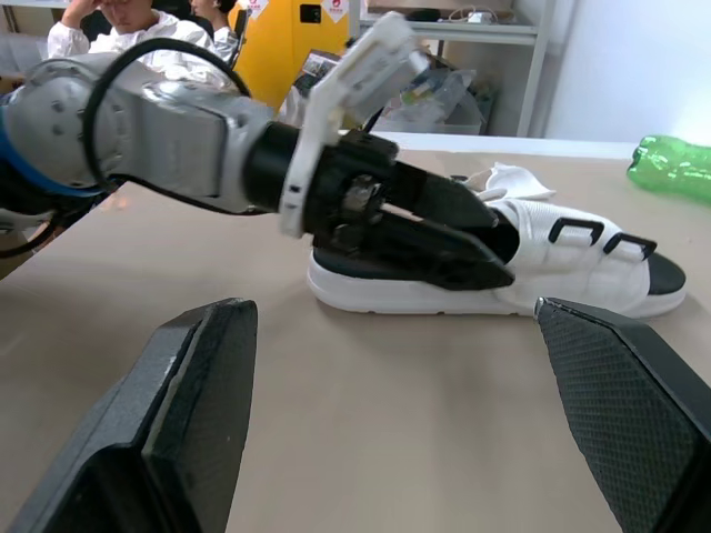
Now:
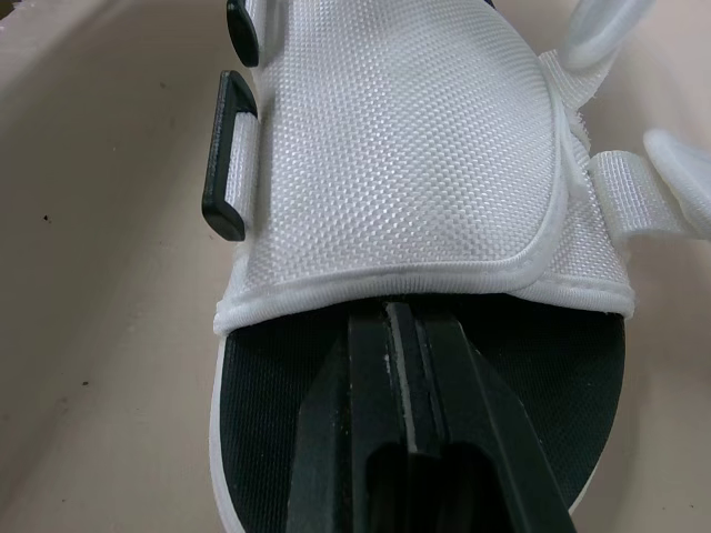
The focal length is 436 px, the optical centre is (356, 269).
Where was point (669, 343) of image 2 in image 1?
out of view
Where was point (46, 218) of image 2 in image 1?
out of view
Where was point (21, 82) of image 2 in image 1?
out of view
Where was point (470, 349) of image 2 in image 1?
on the gripper
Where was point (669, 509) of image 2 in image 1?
out of view
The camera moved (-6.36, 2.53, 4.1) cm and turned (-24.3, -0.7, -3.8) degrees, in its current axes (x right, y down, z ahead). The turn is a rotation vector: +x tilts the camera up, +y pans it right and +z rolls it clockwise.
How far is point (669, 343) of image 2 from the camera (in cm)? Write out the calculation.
Same point in image 1: out of view, so can't triangulate
Depth ≈ 12.1 cm
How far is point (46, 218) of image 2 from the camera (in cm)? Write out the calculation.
Same point in image 1: out of view, so can't triangulate
Depth ≈ 12.9 cm
